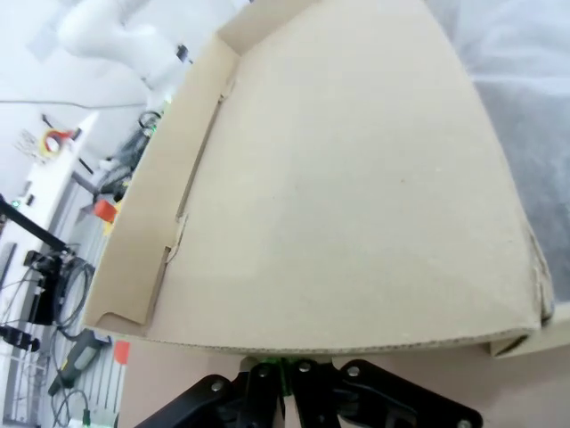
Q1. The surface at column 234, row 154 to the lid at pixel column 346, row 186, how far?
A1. roughly 10 cm

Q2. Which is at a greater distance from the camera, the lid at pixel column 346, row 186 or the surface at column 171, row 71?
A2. the surface at column 171, row 71

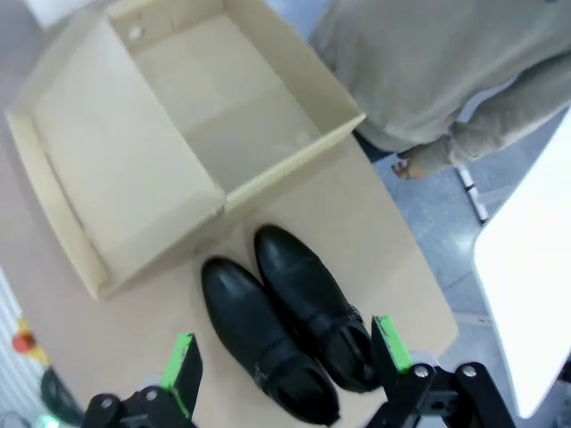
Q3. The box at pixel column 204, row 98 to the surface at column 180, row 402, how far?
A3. roughly 46 cm

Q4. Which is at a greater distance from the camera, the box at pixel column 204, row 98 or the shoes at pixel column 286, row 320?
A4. the box

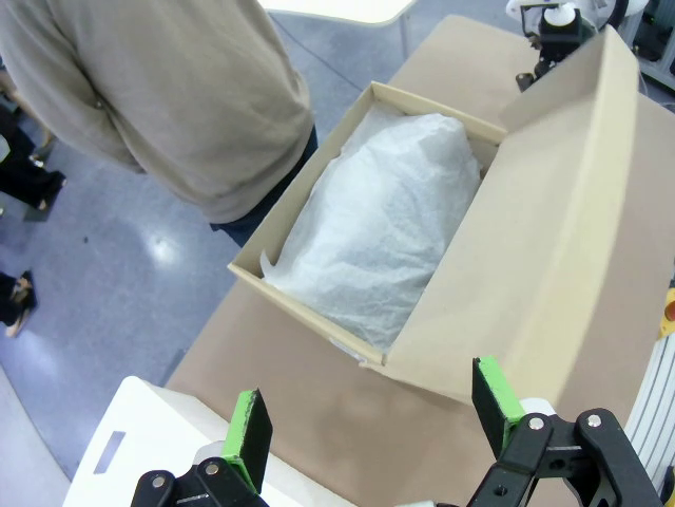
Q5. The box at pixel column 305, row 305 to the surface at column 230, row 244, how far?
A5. roughly 141 cm

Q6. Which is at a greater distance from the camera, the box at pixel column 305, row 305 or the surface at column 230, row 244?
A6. the surface at column 230, row 244

